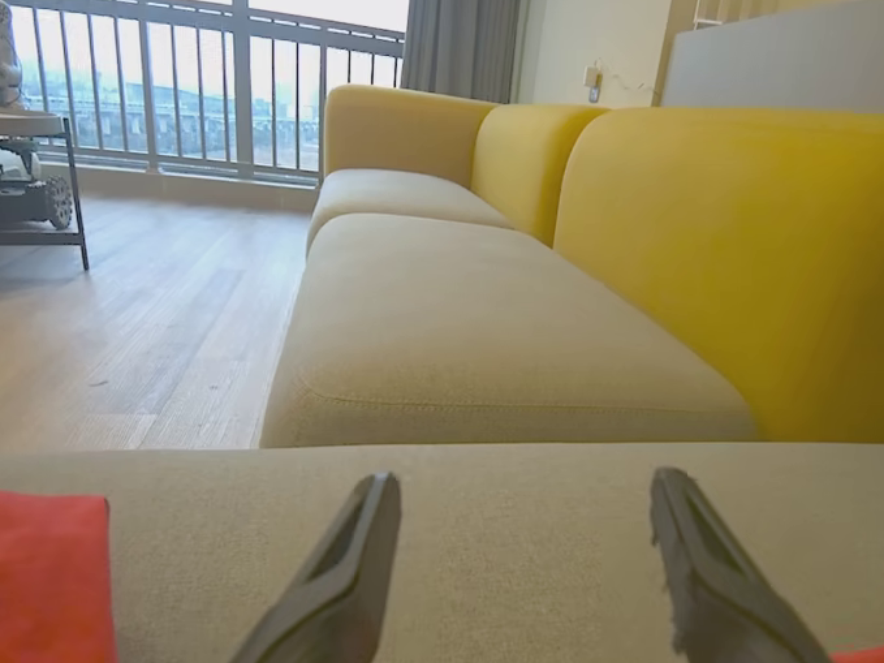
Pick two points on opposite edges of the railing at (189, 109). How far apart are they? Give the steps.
Real size ≈ 74.2 cm
Edges: (181, 170), (203, 3)
Size in the image = √((203 - 181)² + (170 - 3)²) = 168 px
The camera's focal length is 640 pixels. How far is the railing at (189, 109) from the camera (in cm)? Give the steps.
Depth = focal length · real size / size in the image = 640 · 74.2 / 168 = 282.7 cm
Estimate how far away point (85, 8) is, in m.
2.69
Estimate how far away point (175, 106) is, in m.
2.92
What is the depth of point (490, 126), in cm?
223.0
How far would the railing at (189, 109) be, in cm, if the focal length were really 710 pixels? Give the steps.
Depth = focal length · real size / size in the image = 710 · 74.2 / 168 = 313.6 cm
